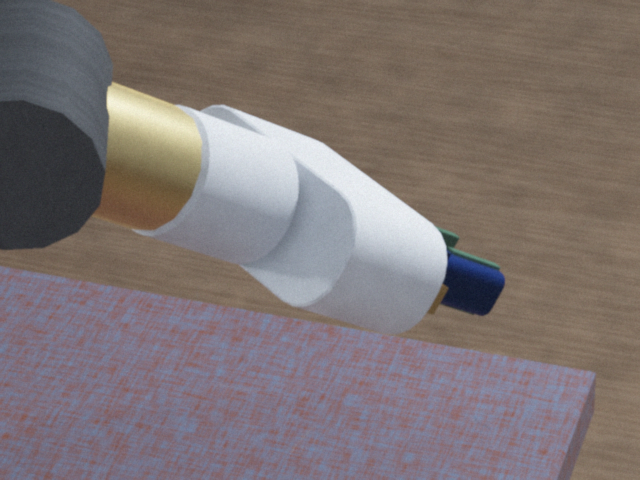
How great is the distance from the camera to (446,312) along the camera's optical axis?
2242 mm

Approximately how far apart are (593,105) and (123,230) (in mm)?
510

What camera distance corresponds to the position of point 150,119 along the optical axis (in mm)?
915

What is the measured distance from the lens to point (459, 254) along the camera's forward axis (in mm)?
1049

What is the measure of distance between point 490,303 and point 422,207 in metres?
1.313

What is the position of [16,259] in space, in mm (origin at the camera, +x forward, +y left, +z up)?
(2329, 289, -19)

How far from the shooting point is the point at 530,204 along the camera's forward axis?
93.43 inches

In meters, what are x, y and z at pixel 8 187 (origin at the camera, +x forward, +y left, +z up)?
(0.871, 0.111, 0.019)

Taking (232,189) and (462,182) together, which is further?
(462,182)

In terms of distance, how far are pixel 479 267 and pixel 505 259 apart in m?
1.255

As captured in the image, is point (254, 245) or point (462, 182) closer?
point (254, 245)

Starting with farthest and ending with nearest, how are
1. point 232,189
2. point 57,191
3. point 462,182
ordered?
point 462,182 → point 232,189 → point 57,191

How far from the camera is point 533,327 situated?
222.0 centimetres

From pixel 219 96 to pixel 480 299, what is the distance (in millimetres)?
1508

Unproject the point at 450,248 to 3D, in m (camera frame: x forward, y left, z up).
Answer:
(1.048, -0.056, -0.004)

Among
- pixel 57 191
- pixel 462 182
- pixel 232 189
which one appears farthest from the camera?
pixel 462 182

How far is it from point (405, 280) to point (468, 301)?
0.293 ft

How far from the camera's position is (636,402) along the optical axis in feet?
6.991

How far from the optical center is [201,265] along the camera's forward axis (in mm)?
2312

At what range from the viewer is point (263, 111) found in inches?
99.23

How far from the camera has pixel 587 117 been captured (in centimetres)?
249.2

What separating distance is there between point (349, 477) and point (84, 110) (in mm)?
335
